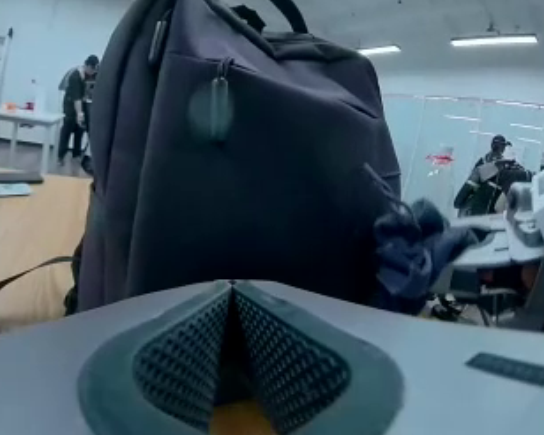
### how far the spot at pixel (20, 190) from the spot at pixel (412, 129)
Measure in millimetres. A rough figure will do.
Around 5741 millimetres.

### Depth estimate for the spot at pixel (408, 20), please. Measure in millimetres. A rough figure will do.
3863 millimetres.

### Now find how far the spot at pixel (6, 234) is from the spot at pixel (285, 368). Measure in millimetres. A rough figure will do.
Around 531 millimetres.

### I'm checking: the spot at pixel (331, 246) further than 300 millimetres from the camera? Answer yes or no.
No

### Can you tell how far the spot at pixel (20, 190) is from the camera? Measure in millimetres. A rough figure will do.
I'd estimate 491 millimetres.

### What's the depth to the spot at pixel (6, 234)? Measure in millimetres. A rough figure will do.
About 346 millimetres from the camera.

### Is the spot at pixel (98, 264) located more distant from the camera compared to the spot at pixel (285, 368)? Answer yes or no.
Yes

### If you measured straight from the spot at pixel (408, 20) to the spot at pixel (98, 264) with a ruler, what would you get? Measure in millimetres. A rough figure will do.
They're about 5780 millimetres apart.

